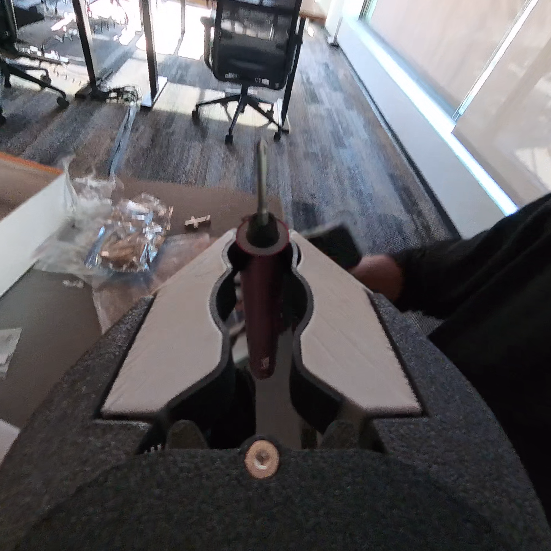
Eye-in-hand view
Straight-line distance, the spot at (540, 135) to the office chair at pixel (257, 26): 1.59 meters.
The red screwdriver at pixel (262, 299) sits 0.13 meters from the camera.
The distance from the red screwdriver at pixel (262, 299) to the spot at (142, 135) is 2.21 meters.
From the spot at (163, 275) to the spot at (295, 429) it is 0.27 meters.
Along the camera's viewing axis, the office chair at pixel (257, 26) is 1.71 meters out.
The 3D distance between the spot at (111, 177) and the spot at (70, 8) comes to 4.41 meters.
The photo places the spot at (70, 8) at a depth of 3.21 meters.
